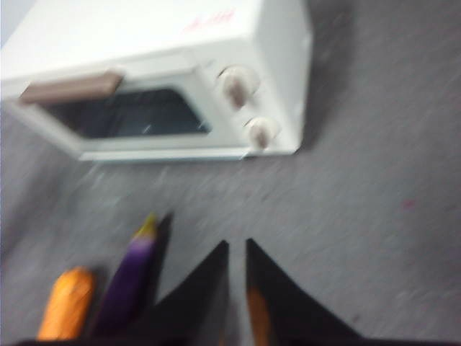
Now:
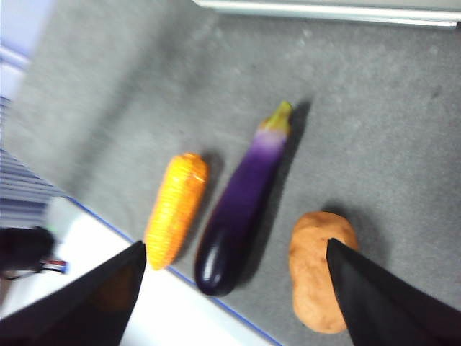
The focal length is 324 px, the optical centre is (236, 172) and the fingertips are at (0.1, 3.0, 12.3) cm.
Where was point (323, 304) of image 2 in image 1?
out of view
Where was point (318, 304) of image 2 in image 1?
out of view
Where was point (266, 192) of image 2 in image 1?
[142, 286]
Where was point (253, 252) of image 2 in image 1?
out of view
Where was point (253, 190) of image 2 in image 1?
[130, 285]
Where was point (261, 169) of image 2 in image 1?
[136, 268]
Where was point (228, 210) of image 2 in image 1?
[110, 306]
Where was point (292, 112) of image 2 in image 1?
[159, 221]
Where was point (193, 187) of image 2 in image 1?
[78, 298]
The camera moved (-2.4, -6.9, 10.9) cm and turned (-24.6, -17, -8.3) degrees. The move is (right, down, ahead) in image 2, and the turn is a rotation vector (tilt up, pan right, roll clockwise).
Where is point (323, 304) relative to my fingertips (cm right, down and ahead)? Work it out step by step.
In image 1: out of view, so can't triangulate
Estimated depth: about 23.8 cm
Right of the camera = (x - centre x) * depth / focal length = (323 - 236) * 23.8 / 324 = 6.4 cm
Down from the camera = (y - centre y) * depth / focal length = (304 - 172) * 23.8 / 324 = 9.7 cm
From the fingertips = (right, down, depth) - fingertips = (6.4, 9.7, 23.8) - (0.1, 3.0, 12.3) = (6.3, 6.7, 11.5) cm
Between the fingers? no
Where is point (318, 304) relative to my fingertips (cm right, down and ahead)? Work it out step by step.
In image 1: out of view, so can't triangulate
Estimated depth: about 23.9 cm
Right of the camera = (x - centre x) * depth / focal length = (318 - 236) * 23.9 / 324 = 6.0 cm
Down from the camera = (y - centre y) * depth / focal length = (304 - 172) * 23.9 / 324 = 9.7 cm
From the fingertips = (right, down, depth) - fingertips = (6.0, 9.7, 23.9) - (0.1, 3.0, 12.3) = (5.9, 6.7, 11.6) cm
Between the fingers? no
